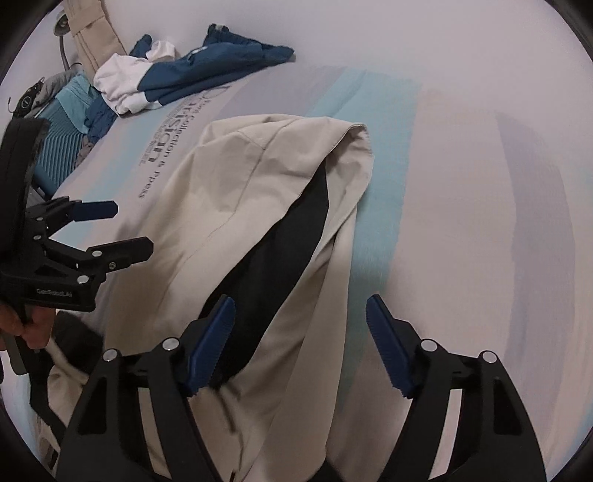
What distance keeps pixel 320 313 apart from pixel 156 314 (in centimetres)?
13.5

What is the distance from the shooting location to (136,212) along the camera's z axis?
25.9cm

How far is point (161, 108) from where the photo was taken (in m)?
0.370

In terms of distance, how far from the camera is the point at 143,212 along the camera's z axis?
25.7cm

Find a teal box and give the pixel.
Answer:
(59, 148)

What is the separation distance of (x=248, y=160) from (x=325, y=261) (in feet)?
0.345

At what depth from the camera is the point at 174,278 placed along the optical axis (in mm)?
167

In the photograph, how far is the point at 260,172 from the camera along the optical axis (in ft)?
0.606

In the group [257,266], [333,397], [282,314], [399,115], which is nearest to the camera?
[333,397]

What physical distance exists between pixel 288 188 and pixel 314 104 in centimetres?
19.7

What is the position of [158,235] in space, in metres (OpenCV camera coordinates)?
(-0.129, -0.006, 0.177)

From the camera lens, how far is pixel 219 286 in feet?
0.539

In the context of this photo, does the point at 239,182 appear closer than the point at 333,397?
No

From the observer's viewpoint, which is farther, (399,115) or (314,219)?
(399,115)

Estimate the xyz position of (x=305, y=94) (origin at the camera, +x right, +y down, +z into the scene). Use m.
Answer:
(0.005, -0.234, 0.310)

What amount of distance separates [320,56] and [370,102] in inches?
8.20

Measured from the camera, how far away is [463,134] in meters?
0.239

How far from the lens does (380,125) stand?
262mm
